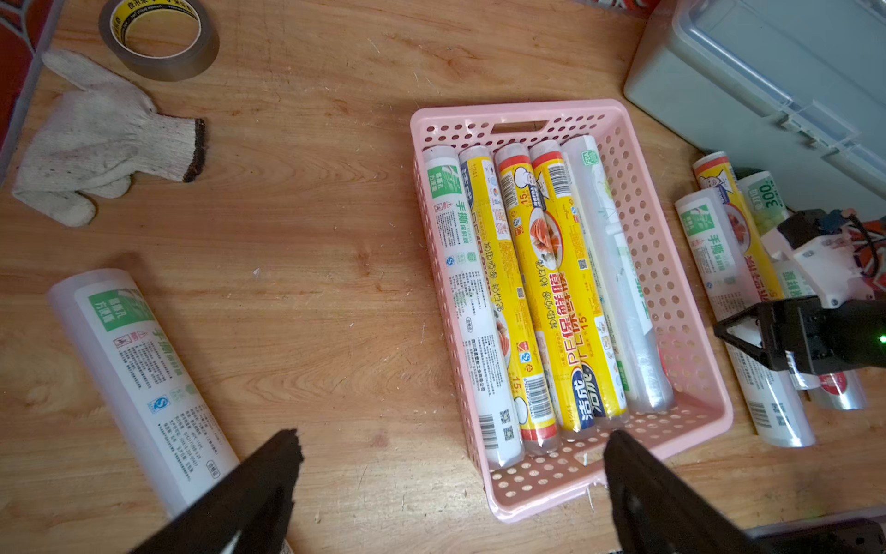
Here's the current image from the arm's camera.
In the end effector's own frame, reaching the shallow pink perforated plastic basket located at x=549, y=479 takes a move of 8.6 centimeters to the right, 17.8 centimeters down and 9.5 centimeters forward.
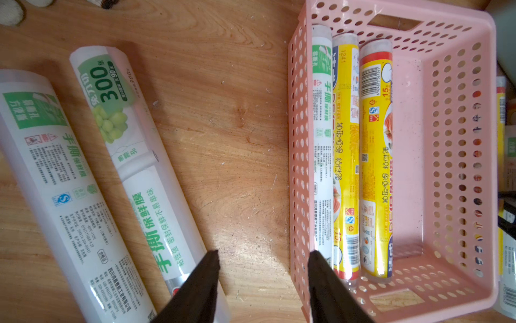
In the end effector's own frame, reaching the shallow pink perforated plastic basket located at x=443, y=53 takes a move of 27.4 centimeters to the right, 9.6 centimeters up and 24.3 centimeters forward.
